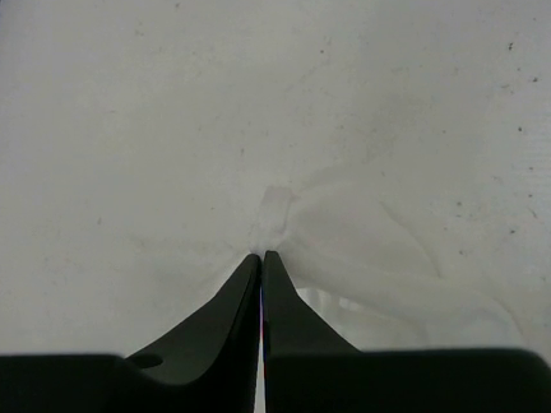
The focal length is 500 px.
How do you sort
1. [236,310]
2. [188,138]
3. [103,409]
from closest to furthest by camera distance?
[103,409] < [236,310] < [188,138]

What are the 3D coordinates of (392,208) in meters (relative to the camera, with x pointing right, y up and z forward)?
(0.060, -0.001, 0.259)

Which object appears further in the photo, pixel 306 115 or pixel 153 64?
pixel 153 64

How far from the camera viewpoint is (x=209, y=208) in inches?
12.97

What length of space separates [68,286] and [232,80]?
0.724 ft

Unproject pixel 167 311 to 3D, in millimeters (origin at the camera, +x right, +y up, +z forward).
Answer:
(-74, -72, 345)

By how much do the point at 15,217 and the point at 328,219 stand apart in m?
0.328

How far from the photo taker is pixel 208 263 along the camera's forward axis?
1.072ft

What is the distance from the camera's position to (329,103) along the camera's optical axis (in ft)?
0.931

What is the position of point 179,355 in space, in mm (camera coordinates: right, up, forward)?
(-15, -23, 77)

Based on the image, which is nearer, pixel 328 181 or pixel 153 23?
pixel 328 181

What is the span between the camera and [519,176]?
0.739ft

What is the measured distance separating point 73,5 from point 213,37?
0.586 ft

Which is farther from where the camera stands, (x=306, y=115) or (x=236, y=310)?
(x=306, y=115)

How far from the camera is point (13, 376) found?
33 mm

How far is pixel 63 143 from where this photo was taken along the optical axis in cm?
43.0

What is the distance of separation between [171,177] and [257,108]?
8.3 cm

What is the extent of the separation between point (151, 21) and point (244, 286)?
1.041ft

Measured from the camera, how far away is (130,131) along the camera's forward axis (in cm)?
38.0

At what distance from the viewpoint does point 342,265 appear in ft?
0.891

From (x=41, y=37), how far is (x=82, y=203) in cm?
17.5

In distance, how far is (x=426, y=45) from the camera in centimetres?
25.4

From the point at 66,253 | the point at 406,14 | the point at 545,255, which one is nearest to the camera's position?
the point at 545,255
